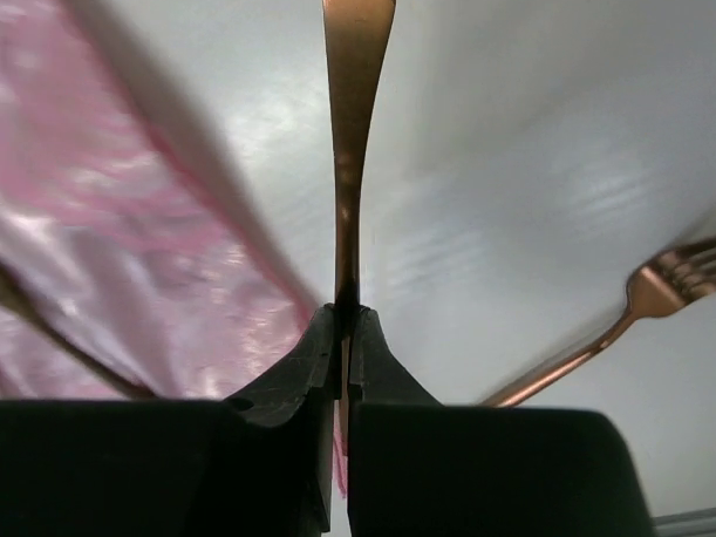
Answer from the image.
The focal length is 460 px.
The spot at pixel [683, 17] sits 5.5in from the camera.
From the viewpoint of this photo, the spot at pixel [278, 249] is 8.1in away.
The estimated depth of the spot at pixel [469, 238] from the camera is 7.4in.
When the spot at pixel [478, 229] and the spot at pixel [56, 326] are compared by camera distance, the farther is the spot at pixel [56, 326].
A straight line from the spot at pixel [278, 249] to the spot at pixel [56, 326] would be 4.8in long.
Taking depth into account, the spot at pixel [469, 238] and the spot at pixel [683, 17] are 3.9in apart.
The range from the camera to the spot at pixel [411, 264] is 7.8in.
